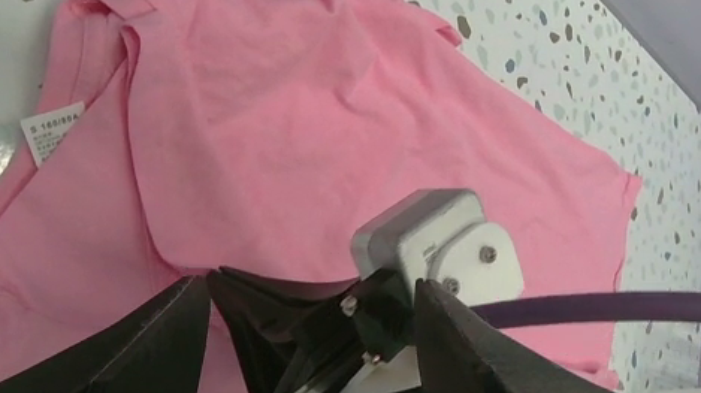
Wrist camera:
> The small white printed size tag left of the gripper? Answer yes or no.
yes
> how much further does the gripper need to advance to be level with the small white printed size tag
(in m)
approx. 0.126 m
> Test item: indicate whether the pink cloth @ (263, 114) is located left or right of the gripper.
left
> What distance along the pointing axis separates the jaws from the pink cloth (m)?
approx. 0.201 m
